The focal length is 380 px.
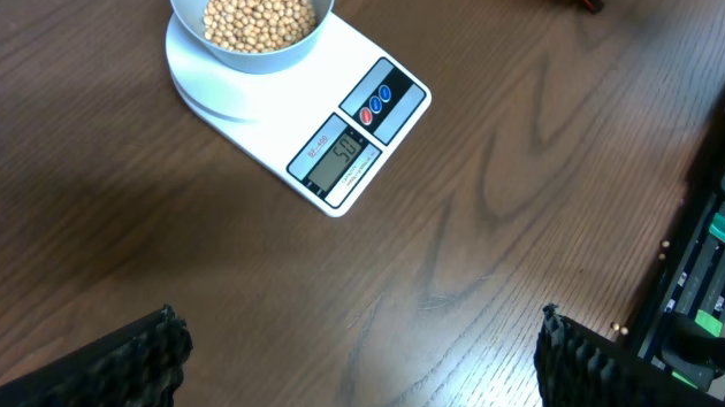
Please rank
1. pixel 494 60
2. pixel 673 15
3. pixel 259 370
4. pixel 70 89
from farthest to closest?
pixel 673 15 → pixel 494 60 → pixel 70 89 → pixel 259 370

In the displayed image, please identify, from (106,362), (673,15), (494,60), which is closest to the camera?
(106,362)

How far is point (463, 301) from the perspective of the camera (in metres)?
0.328

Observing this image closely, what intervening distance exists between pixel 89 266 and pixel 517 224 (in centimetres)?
37.0

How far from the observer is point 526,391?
0.318 meters

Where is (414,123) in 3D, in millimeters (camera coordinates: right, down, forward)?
(50, -77, 359)

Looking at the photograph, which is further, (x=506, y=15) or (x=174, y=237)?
(x=506, y=15)

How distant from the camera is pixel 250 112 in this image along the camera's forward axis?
0.306m

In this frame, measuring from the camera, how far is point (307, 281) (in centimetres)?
31.6

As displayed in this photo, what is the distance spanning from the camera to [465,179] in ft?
1.159

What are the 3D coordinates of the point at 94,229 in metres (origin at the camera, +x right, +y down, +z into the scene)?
(-0.219, 0.021, 0.305)

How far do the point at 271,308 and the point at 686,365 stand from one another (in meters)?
0.356

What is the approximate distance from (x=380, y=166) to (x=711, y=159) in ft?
1.180

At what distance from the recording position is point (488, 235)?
0.344 meters

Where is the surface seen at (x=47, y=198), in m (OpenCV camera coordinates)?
(-0.259, -0.004, 0.306)

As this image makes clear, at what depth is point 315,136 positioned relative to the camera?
0.322 meters

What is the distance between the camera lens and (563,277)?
0.345 m

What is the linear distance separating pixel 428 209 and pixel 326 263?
0.343ft

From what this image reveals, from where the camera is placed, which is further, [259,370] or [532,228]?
[532,228]

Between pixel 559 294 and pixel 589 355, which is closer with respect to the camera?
pixel 589 355

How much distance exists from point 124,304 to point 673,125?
56.0cm

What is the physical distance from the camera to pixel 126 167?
12.57 inches

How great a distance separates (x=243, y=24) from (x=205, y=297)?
0.223 m
